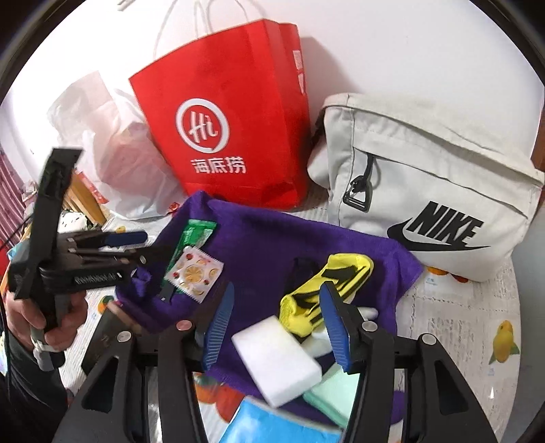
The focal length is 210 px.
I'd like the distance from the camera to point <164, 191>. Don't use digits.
thirty-six centimetres
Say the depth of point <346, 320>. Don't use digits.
eight centimetres
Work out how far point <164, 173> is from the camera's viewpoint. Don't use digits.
thirty-five centimetres
